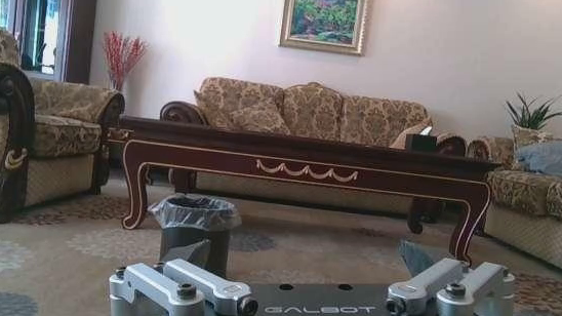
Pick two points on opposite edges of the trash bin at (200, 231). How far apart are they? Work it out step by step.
Actual span ≈ 23.5 cm
Endpoints: (156, 219), (229, 240)
Apparent span = √((229 - 156)² + (240 - 219)²) = 76 px
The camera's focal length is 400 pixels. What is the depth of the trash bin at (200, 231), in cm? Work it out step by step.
Distance = focal length × actual span / apparent span = 400 × 23.5 / 76 = 123.7 cm
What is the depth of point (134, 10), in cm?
383.2
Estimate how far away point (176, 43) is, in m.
3.844
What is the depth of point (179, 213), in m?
1.189
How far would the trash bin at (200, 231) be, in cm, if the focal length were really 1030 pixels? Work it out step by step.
Distance = focal length × actual span / apparent span = 1030 × 23.5 / 76 = 318.5 cm
